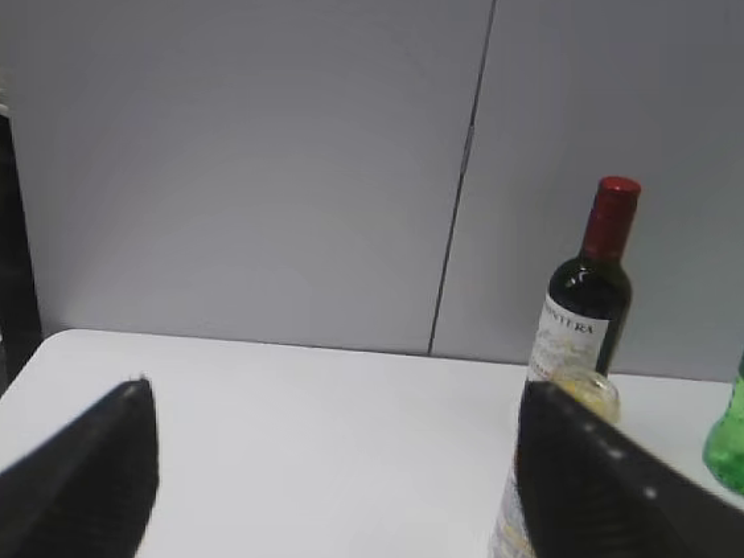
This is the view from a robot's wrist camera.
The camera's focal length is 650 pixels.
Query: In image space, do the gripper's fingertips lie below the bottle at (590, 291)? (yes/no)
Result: Yes.
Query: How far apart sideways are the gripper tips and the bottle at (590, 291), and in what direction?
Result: About 13.4cm to the right.
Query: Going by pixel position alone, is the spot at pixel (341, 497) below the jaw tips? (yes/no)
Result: Yes.
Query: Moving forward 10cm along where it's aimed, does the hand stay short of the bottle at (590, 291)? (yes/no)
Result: yes
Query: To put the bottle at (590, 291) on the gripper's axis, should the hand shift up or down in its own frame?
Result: You'd move down.
